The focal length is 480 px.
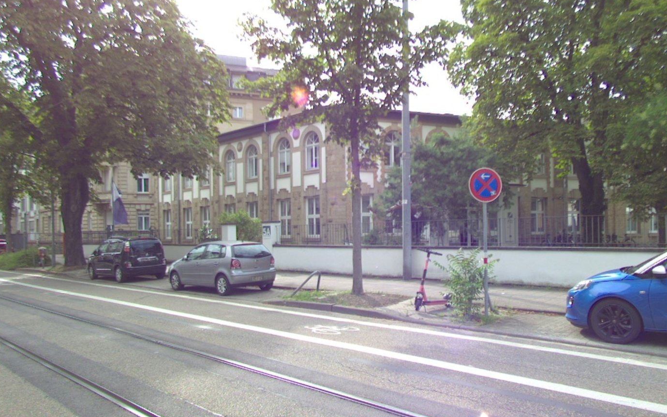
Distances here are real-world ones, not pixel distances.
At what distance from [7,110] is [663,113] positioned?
26501 mm

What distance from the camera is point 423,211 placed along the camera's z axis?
1847 centimetres

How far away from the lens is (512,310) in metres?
9.16

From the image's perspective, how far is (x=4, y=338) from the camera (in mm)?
7575

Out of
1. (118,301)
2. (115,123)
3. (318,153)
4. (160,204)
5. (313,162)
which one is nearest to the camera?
(118,301)

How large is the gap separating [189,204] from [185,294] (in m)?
22.6

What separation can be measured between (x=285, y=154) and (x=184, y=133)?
7.41 metres

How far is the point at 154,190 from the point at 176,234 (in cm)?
1321

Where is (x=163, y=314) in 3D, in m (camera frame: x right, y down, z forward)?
(-3.36, 2.04, 9.59)

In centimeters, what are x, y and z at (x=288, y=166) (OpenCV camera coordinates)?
(-262, -237, 2857)

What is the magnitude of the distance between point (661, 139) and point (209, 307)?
14.8 meters

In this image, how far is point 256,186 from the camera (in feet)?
99.6

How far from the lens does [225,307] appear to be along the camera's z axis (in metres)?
10.8

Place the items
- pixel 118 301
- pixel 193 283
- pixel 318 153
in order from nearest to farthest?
1. pixel 118 301
2. pixel 193 283
3. pixel 318 153

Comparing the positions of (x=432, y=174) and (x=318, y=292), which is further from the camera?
(x=432, y=174)

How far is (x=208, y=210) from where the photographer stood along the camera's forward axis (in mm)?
34642

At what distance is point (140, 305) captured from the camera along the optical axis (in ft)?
37.1

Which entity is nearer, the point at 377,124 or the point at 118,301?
the point at 377,124

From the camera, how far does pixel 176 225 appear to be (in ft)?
121

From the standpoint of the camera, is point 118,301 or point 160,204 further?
point 160,204

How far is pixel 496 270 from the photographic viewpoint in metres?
12.6

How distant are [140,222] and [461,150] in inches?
1476

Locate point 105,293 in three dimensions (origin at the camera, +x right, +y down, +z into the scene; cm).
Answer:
(-681, 247, 1461)
